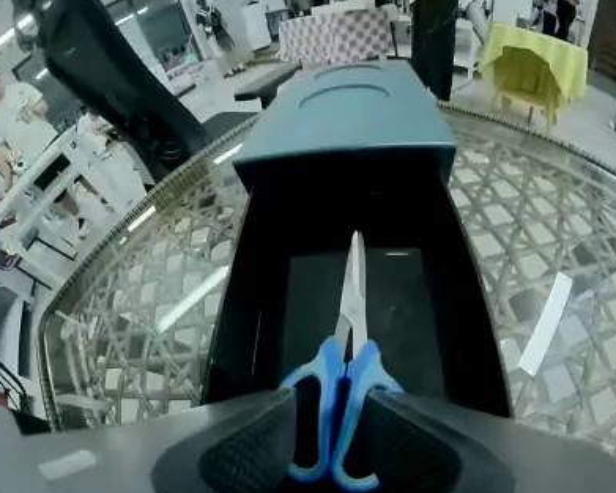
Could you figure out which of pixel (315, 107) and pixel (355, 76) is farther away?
pixel (355, 76)

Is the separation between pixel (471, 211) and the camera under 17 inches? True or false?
True.

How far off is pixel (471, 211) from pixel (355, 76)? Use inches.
7.4

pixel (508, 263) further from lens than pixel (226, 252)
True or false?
False.

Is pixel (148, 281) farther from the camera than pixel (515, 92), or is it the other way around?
pixel (515, 92)

